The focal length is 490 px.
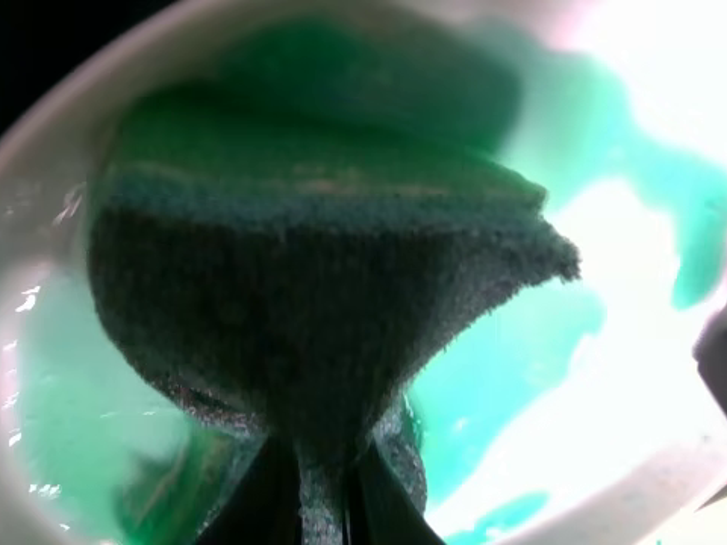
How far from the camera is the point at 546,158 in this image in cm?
9.4

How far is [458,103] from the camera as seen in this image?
84mm

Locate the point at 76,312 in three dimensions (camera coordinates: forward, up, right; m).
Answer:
(0.084, -0.007, -0.052)

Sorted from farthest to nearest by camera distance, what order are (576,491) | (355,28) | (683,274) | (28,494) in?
(576,491) > (683,274) > (28,494) > (355,28)

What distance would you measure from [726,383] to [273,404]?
0.108m

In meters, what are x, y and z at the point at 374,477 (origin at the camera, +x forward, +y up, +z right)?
(0.070, -0.029, 0.001)

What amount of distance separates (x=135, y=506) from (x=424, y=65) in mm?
112

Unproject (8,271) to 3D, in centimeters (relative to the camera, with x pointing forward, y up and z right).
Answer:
(7.7, 0.0, -6.0)

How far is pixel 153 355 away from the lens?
84 mm

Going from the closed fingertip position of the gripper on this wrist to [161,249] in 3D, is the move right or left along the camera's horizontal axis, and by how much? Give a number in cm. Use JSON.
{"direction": "left", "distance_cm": 2.3}

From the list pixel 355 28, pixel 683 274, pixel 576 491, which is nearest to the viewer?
pixel 355 28

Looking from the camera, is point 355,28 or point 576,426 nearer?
point 355,28

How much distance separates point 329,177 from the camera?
79mm

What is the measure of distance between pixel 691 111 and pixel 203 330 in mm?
96

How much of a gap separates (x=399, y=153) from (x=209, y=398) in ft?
0.183

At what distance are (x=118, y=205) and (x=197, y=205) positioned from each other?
1.3cm

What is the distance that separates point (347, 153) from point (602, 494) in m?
0.135

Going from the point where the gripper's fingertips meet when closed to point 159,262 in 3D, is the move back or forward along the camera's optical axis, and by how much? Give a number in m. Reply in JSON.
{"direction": "back", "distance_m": 0.017}

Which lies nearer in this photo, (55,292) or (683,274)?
(55,292)

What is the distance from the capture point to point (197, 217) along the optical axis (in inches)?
2.92

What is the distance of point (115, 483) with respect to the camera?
0.105 meters

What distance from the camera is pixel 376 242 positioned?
0.079m

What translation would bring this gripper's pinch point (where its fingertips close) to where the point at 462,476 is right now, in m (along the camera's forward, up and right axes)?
(0.039, -0.021, 0.036)

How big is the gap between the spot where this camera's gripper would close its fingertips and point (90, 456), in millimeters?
50

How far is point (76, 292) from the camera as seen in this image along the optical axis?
0.083 metres

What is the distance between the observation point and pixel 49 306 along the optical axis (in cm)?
8.3

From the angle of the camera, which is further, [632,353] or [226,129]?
[632,353]
